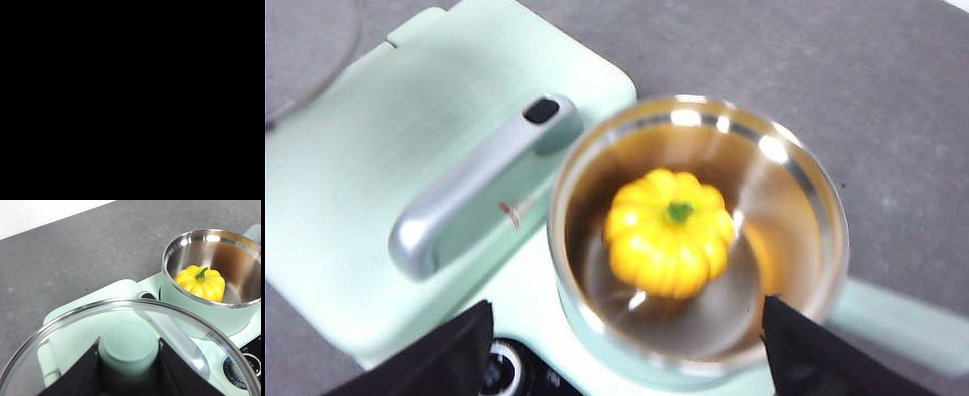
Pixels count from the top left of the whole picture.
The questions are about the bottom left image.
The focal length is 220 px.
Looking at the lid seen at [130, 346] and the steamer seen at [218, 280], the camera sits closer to the lid.
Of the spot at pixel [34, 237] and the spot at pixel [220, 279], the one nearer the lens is the spot at pixel [220, 279].
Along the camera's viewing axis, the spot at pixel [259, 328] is 35.6cm out.
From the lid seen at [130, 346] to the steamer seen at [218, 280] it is 29.6cm.
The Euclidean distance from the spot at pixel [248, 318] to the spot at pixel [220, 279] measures 7.1cm.
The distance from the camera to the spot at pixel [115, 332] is 10.3cm.
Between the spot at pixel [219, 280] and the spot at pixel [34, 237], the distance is 49.2cm.
